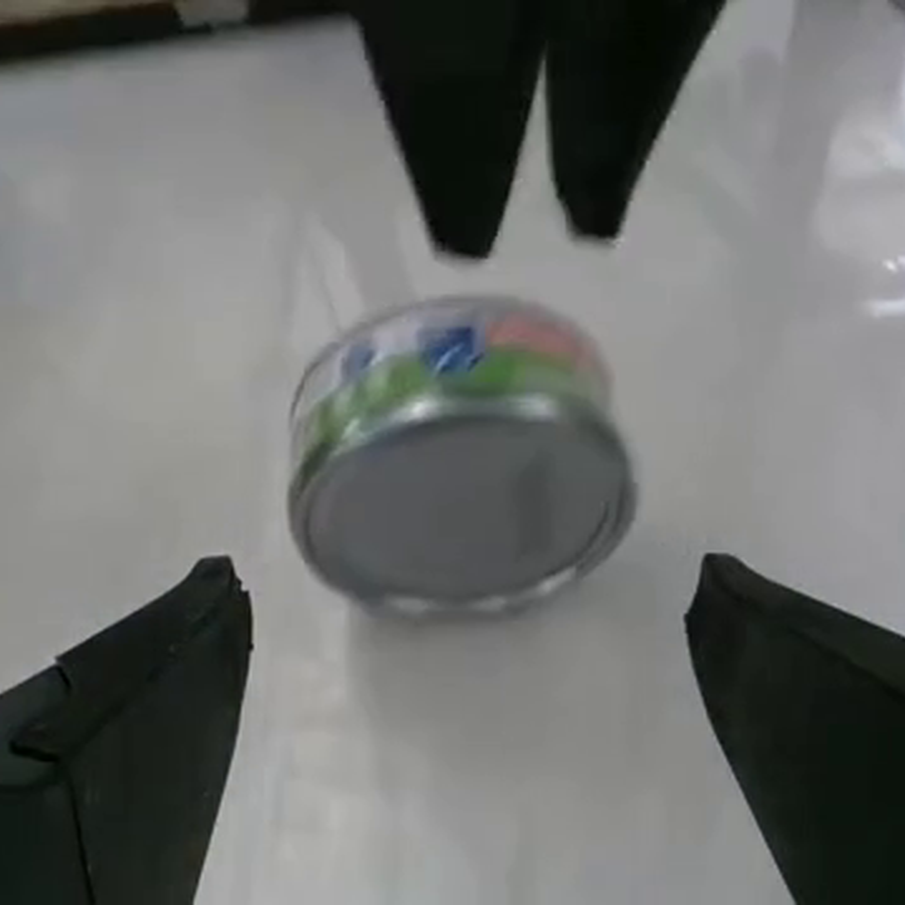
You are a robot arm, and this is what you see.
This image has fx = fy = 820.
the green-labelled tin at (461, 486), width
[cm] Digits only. 7.5
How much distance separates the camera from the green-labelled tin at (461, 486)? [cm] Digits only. 18.6
